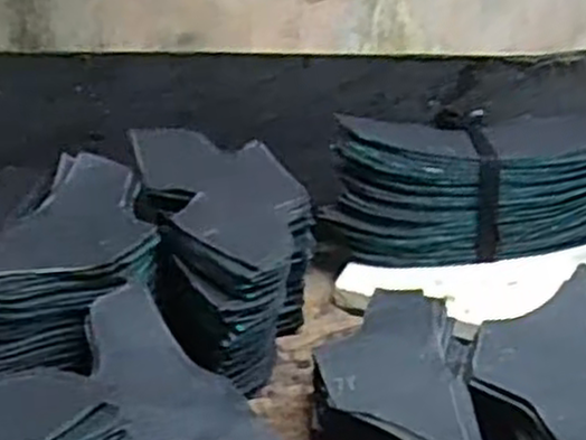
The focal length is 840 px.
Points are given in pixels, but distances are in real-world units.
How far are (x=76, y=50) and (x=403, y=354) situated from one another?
34.5 cm

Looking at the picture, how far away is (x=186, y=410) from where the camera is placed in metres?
0.472

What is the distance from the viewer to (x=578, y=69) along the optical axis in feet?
2.299

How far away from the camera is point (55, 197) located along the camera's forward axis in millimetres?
578

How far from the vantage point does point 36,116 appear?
689 millimetres

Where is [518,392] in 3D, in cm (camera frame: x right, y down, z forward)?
(13.4, 10.2, 49.3)

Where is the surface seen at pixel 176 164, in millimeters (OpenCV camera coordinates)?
(-83, -40, 615)

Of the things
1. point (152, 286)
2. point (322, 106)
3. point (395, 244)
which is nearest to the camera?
point (152, 286)

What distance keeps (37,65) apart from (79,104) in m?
0.042

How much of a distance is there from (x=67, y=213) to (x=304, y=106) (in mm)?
219

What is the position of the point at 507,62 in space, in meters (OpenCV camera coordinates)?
(0.177, -0.131, 0.687)

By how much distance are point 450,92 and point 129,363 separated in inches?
13.73

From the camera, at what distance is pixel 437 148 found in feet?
2.092

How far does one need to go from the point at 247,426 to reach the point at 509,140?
294 millimetres

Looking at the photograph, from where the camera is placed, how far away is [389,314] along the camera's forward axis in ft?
1.812

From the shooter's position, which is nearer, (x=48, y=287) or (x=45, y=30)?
(x=48, y=287)

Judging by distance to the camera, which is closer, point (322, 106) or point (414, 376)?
point (414, 376)

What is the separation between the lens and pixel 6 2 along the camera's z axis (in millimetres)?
639

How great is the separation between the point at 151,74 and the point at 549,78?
32.7 cm

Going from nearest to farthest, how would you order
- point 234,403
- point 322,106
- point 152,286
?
point 234,403 → point 152,286 → point 322,106

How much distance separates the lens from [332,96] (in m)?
0.693

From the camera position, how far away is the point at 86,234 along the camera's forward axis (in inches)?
21.99
